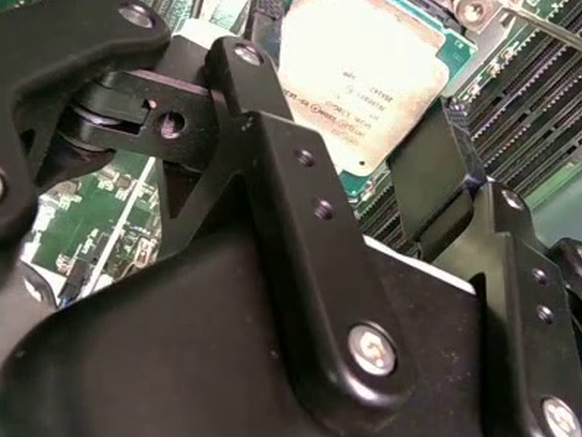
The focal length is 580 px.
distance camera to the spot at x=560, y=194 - 7 inches
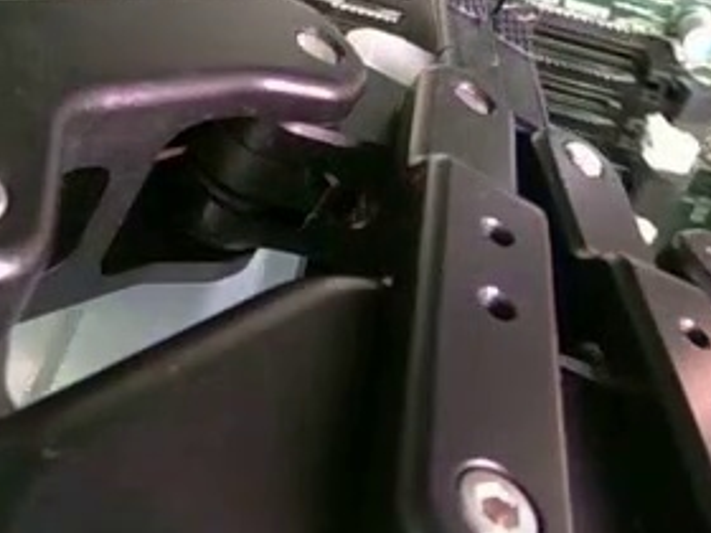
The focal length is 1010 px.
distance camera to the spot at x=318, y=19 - 5 inches
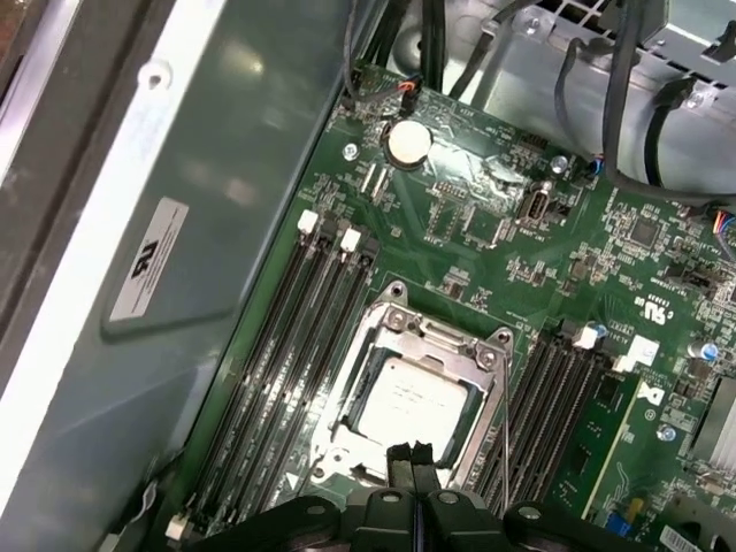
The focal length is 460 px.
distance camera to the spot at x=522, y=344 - 9 inches
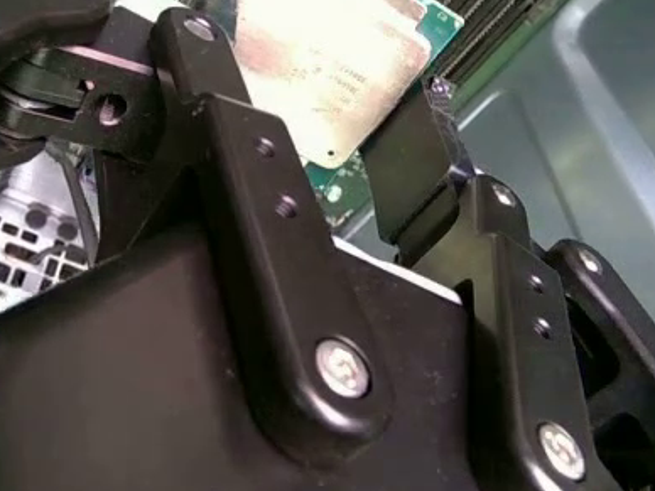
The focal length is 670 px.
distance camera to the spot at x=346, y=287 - 3 inches
